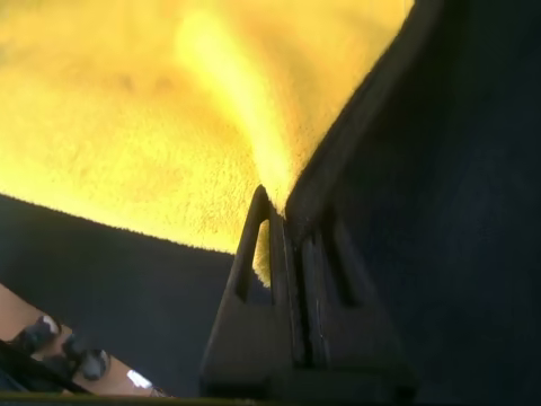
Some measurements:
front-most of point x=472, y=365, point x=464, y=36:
point x=464, y=36
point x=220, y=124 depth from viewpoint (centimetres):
15
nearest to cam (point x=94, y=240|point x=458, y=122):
point x=458, y=122
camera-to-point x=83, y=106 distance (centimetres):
18
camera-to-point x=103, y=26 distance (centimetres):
18
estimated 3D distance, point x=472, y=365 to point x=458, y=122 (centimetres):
13
